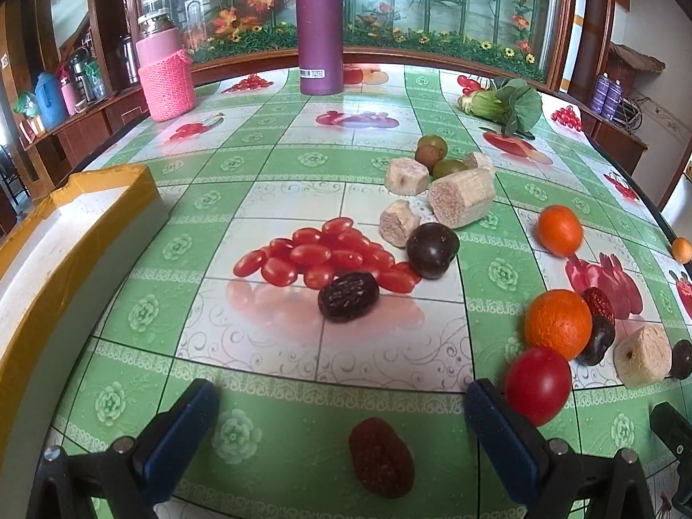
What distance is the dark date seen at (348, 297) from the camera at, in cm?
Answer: Approx. 12 cm.
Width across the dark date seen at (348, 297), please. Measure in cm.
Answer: Approx. 3 cm.
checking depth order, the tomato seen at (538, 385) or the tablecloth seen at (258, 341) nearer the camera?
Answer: The tomato.
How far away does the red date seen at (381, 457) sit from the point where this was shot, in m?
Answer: Approx. 0.09 m.
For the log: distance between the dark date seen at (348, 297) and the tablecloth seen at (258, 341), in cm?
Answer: Approx. 4 cm.
